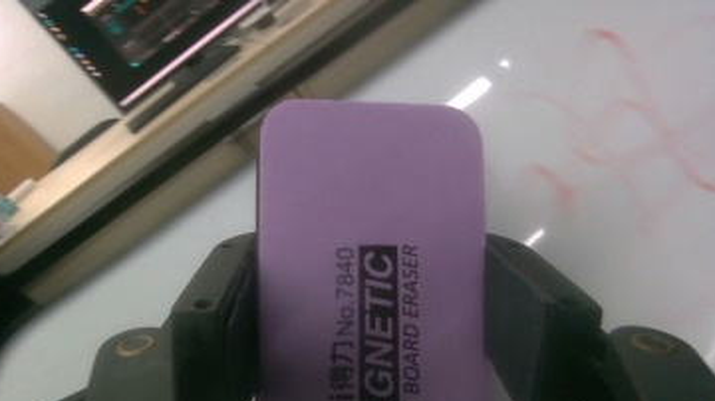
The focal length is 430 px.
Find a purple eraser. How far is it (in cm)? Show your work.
Location: (374, 392)
Edge pixels: (261, 288), (481, 288)
Size in the image = 481 - 261 = 220 px
Actual size: about 4.7 cm
Depth = focal length * actual size / size in the image = 430 * 4.7 / 220 = 9.2 cm
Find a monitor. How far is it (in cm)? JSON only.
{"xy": [132, 40], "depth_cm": 150.9}
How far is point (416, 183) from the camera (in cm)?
9.2
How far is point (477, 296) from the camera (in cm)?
9.2
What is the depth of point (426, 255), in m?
0.091
